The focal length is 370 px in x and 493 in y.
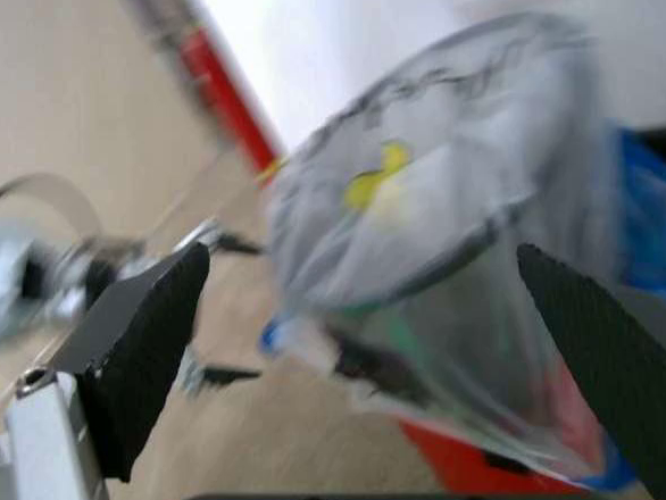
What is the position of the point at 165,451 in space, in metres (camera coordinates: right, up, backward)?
(-0.332, -0.299, -0.717)

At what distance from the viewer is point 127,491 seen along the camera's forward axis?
734 mm

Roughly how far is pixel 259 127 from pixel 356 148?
807mm

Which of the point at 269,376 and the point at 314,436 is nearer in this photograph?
the point at 314,436

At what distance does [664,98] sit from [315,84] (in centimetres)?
57.8

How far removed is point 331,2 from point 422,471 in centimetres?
56.4

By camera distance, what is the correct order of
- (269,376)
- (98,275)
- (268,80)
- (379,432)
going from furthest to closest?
(268,80), (269,376), (379,432), (98,275)

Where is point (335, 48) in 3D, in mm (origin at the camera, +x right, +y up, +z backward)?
(5, 285, -693)

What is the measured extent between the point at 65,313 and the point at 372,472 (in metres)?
0.360

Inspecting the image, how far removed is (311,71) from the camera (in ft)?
2.550

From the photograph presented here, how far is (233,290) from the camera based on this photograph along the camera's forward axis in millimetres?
976

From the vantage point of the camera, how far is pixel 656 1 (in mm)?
367

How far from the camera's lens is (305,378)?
1.994 feet

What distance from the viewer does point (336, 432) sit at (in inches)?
19.97

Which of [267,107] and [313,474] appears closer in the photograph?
[313,474]

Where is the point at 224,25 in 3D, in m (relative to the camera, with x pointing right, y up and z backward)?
(-0.272, 0.421, -0.907)

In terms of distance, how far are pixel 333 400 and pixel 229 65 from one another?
753 mm

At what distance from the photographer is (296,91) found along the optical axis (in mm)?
860

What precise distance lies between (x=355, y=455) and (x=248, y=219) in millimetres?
912

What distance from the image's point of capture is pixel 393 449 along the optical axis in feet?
1.454

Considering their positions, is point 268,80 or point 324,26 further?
point 268,80

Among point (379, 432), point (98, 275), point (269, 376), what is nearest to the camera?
point (98, 275)

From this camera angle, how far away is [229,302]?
93.9 centimetres
